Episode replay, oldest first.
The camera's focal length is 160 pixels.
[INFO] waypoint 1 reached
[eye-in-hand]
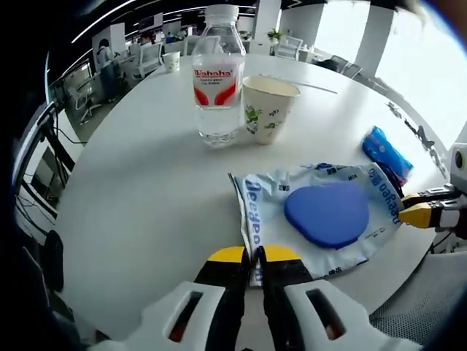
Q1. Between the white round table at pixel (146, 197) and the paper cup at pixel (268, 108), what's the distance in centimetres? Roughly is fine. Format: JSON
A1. {"estimate_cm": 17}

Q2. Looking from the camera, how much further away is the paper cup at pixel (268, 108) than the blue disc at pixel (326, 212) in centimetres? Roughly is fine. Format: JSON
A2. {"estimate_cm": 2}

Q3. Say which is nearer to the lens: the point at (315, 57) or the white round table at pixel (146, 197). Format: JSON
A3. {"estimate": "white round table at pixel (146, 197)"}

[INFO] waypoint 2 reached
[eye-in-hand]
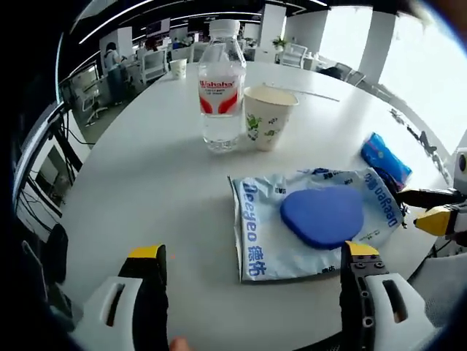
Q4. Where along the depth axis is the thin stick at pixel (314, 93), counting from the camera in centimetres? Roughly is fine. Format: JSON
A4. {"estimate_cm": 45}

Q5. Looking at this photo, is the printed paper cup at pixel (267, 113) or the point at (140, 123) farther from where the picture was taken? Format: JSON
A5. {"estimate": "point at (140, 123)"}

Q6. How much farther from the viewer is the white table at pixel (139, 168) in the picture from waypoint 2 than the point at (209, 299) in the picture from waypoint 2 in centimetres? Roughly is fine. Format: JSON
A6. {"estimate_cm": 8}

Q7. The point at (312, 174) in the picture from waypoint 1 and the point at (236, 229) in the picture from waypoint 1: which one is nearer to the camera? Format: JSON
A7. {"estimate": "point at (236, 229) in the picture from waypoint 1"}

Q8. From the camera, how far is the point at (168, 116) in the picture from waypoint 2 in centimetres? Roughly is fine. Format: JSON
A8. {"estimate_cm": 28}

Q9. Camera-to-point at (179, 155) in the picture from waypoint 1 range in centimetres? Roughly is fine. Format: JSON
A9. {"estimate_cm": 19}

